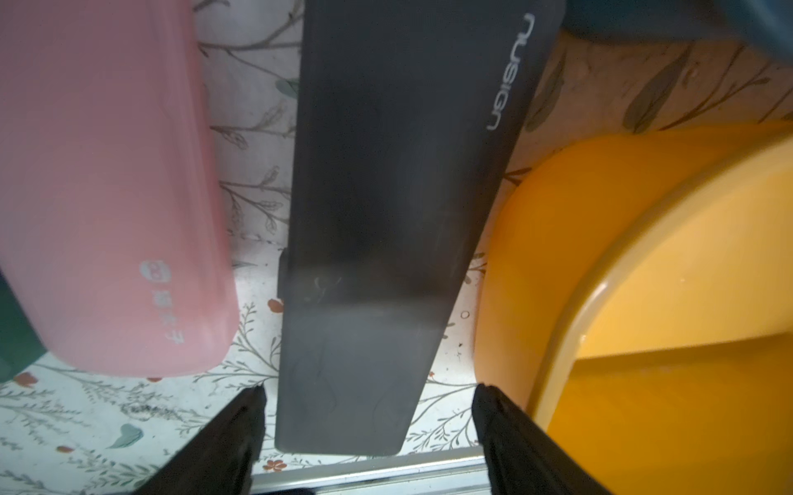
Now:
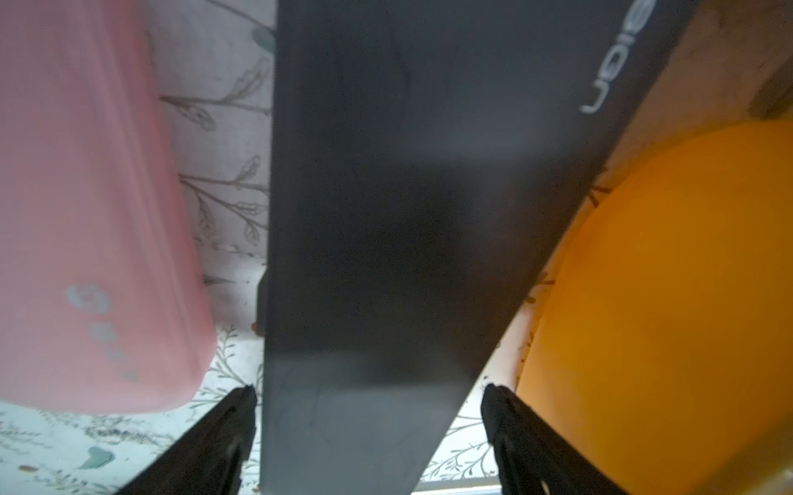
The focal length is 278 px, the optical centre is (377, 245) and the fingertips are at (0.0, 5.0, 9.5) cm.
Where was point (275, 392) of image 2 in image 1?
[290, 345]
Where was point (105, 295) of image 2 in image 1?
[167, 268]
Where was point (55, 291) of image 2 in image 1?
[130, 266]
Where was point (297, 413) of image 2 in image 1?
[308, 365]
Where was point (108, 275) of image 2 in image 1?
[169, 256]
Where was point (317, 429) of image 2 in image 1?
[324, 379]
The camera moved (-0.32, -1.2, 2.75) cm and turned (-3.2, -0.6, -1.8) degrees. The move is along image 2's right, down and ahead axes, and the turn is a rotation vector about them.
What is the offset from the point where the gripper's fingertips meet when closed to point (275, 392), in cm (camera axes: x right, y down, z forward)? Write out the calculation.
Same point in image 1: (290, 345)
Lens distortion: small
Corrected for the turn = (290, 345) rotated by (3.2, 0.6, 1.8) degrees = (292, 325)
Shift in y = 325 − 392 = -67 px
Pixels from centre = 325 − 245 = 80 px
Depth = (focal length × move down − pixels from centre × move ahead) / shift = (278 × (-1.2) − 80 × 2.75) / (-67) = (-333.6 − 220) / (-67) = -553.6 / (-67) = 8.3 cm
Right of the camera ≈ -3.0 cm
Down from the camera ≈ 4.1 cm
From the fingertips = (right, down, depth) − fingertips = (-3.0, 4.1, 8.3) − (0.0, 5.0, 9.5) = (-3.0, -0.9, -1.2) cm
If I closed now, would that point be between the fingertips? maybe
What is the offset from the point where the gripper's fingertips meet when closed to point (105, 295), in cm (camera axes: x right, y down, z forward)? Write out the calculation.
Same point in image 1: (167, 268)
Lens distortion: small
Corrected for the turn = (167, 268) rotated by (3.2, 0.6, 1.8) degrees = (172, 246)
Shift in x = 172 − 105 = 67 px
Pixels from centre = 172 − 377 = -205 px
Depth = (focal length × move right − pixels from centre × move ahead) / shift = (278 × (-0.32) − (-205) × 2.75) / 67 = (-88.96 − (-563.75)) / 67 = 474.79 / 67 = 7.1 cm
Right of the camera = (x − centre x) × depth / focal length = (105 − 377) × 7.1 / 278 = -6.9 cm
Down from the camera = (y − centre y) × depth / focal length = (295 − 245) × 7.1 / 278 = 1.3 cm
From the fingertips = (right, down, depth) − fingertips = (-6.9, 1.3, 7.1) − (0.0, 5.0, 9.5) = (-6.9, -3.7, -2.4) cm
If I closed now, would that point be between the fingertips? no
